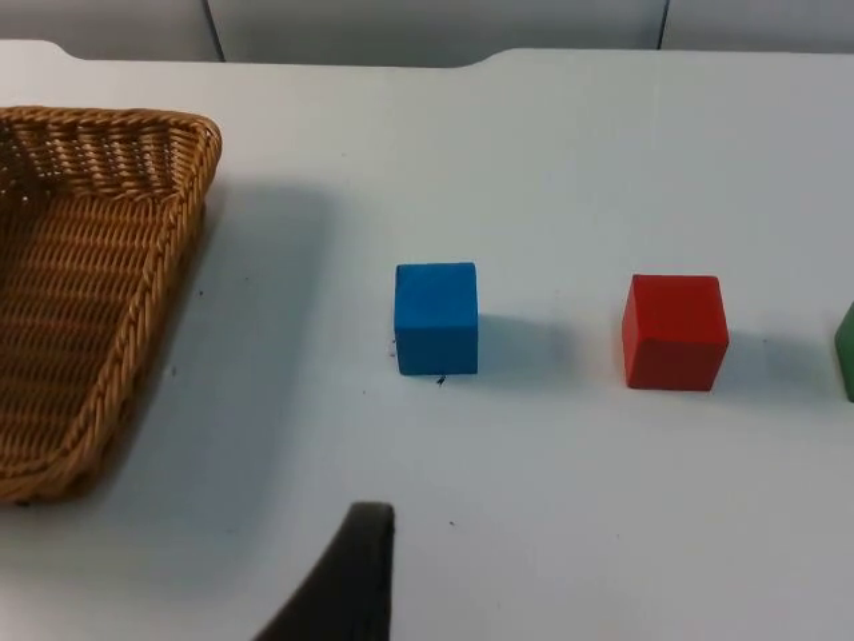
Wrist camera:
Query: How far is the green cube at pixel (843, 339) from where the picture was taken?
Result: 48.9 centimeters
Query: Which is the far one, the basket at pixel (102, 187) or the red cube at pixel (674, 321)?
Result: the basket
Query: how long the blue cube at pixel (437, 293) in real life
Result: 6.8 centimeters
